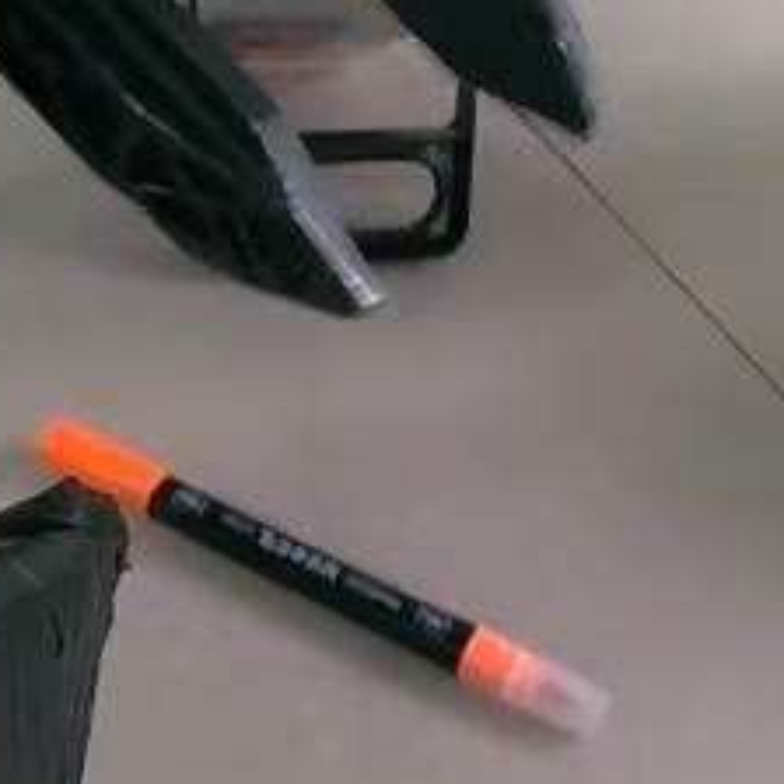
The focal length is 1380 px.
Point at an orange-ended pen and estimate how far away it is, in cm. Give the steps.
Pixel: (474, 652)
Opposite edges: (40, 437), (601, 718)
Size in pixels = sqrt((601 - 40)**2 + (718 - 437)**2) = 627 px
Actual size ~ 14.4 cm
Distance from the camera = focal length * actual size / size in pixels = 1380 * 14.4 / 627 = 31.7 cm
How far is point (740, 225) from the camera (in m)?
0.431
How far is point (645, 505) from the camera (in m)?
0.346
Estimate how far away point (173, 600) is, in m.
0.306
